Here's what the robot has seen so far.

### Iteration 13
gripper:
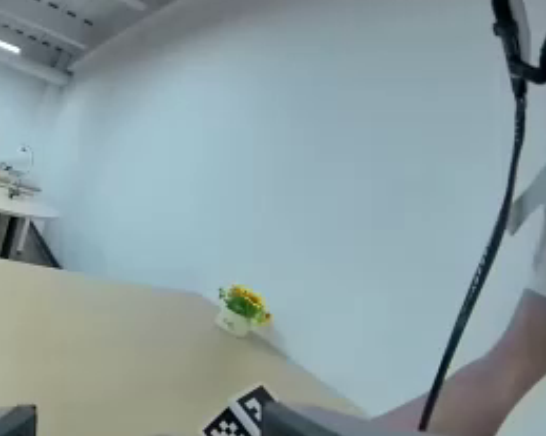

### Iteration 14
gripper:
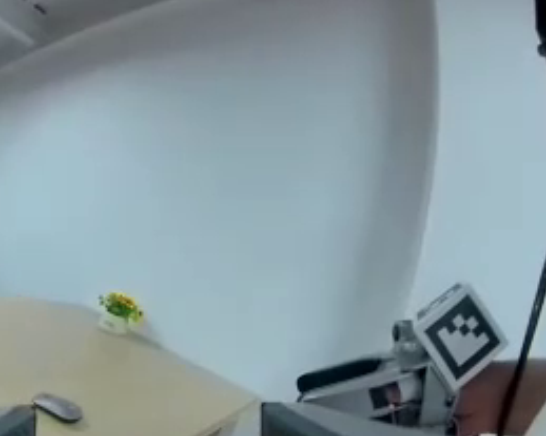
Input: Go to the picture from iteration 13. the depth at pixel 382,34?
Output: approx. 1.28 m
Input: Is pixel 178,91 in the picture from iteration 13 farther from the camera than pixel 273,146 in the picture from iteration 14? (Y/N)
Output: Y
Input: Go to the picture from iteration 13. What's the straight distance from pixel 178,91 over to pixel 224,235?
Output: approx. 1.23 m
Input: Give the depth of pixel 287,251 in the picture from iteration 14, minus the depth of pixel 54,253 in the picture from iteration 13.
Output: -1.77 m
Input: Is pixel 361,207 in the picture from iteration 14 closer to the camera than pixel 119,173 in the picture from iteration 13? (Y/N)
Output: Y
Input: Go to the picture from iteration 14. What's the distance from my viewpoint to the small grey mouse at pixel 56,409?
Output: approx. 0.43 m
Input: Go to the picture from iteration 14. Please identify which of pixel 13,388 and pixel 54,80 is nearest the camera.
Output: pixel 13,388
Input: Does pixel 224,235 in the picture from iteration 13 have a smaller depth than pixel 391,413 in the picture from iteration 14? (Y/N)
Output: N
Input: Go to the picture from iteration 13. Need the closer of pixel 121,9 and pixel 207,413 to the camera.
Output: pixel 207,413
